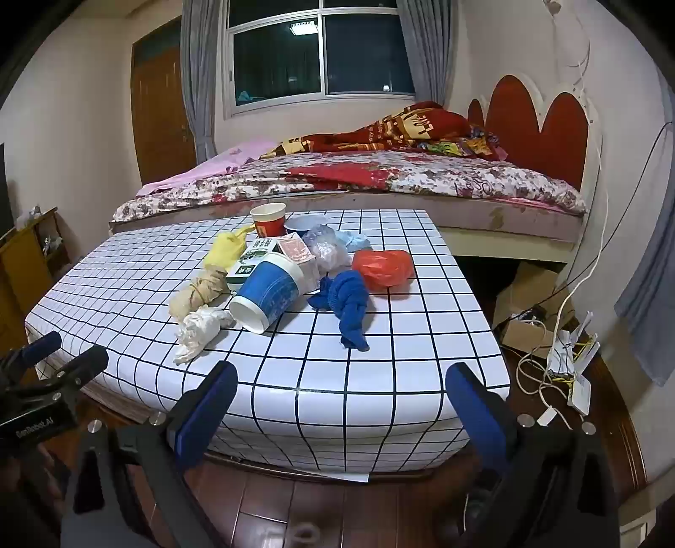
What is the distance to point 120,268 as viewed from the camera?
1.587ft

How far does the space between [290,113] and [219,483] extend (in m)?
2.359

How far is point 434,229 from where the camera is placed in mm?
524

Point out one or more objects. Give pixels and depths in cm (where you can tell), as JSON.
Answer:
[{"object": "clear plastic bag", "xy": [324, 248]}, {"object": "blue knotted cloth", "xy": [346, 303], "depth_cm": 28.5}, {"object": "red plastic bag", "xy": [382, 267], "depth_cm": 31.1}]

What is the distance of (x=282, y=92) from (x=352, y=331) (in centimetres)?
229.1

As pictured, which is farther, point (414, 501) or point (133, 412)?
point (414, 501)

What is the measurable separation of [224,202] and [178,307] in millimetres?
525

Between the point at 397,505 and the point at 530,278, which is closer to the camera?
the point at 397,505

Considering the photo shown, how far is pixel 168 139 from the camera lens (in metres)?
1.799

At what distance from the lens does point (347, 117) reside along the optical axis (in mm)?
1772

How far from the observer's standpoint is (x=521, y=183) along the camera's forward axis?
25.56 inches

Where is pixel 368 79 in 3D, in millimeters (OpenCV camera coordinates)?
(236, -1735, 1606)

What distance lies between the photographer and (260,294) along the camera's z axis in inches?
11.05

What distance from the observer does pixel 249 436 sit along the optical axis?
0.874 feet

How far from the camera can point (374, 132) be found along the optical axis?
1.478m

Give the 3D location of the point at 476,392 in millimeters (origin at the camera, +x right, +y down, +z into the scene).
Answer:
(50, 38, 80)

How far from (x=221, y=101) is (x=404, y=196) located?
83.93 inches

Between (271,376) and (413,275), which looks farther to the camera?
(413,275)
